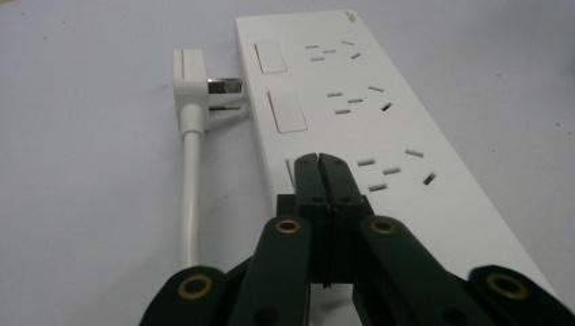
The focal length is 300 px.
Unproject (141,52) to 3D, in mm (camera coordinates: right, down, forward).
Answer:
(-103, -78, 206)

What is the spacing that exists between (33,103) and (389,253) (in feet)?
0.695

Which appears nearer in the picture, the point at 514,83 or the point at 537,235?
the point at 537,235

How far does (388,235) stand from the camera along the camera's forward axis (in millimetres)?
67

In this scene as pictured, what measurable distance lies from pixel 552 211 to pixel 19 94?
30.2 centimetres

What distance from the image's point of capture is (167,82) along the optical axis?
18.8cm

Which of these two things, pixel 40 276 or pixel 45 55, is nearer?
pixel 40 276

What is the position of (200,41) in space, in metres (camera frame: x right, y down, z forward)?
(-0.065, -0.090, 0.217)

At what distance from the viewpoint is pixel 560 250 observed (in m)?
0.131

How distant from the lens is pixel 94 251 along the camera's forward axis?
0.404 feet

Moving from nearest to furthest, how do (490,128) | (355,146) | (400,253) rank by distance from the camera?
(400,253)
(355,146)
(490,128)

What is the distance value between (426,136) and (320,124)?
0.162ft

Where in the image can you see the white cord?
[191, 197]

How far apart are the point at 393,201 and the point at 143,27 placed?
0.223m

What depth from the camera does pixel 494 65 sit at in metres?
0.213

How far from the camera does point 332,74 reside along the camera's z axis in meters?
0.161

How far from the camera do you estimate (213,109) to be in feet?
0.535

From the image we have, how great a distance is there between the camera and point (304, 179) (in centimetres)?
9.0
